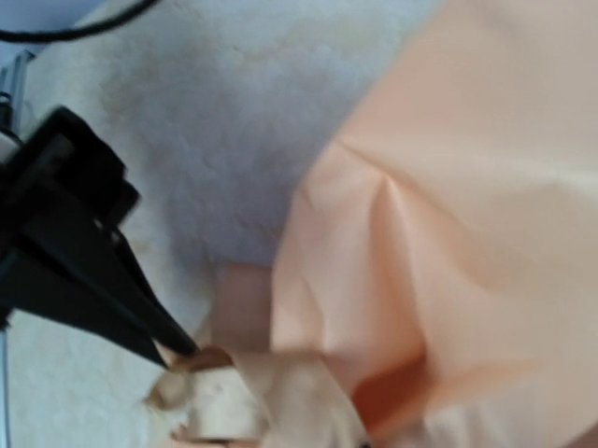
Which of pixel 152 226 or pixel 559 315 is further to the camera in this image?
pixel 152 226

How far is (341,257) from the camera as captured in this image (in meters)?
0.156

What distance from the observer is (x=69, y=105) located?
0.441 meters

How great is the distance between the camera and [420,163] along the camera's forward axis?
14.2 centimetres

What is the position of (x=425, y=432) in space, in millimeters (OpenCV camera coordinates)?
(38, 60, 129)

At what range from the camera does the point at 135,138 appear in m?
0.363

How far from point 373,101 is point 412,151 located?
1.27 inches

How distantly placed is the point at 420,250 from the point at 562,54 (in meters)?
0.075

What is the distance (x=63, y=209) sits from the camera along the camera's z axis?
16.6cm

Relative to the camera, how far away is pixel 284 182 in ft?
0.909

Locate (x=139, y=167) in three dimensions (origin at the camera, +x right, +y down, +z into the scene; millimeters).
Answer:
(-115, -42, 343)

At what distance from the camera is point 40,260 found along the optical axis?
164 mm

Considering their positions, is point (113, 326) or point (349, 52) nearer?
point (113, 326)

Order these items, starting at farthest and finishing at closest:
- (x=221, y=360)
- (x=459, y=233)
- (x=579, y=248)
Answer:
1. (x=221, y=360)
2. (x=459, y=233)
3. (x=579, y=248)

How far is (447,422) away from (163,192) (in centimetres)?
24.6

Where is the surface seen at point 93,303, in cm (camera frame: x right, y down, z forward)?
(-7.3, 2.9, 16.6)

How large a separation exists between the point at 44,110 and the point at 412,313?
0.459m

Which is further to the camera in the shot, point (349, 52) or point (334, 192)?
point (349, 52)

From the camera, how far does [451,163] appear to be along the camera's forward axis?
133mm

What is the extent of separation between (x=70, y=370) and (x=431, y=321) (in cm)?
23.9

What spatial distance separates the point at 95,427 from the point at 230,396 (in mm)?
152

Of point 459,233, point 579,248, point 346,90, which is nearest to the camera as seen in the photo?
point 579,248

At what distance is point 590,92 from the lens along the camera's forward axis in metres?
0.113
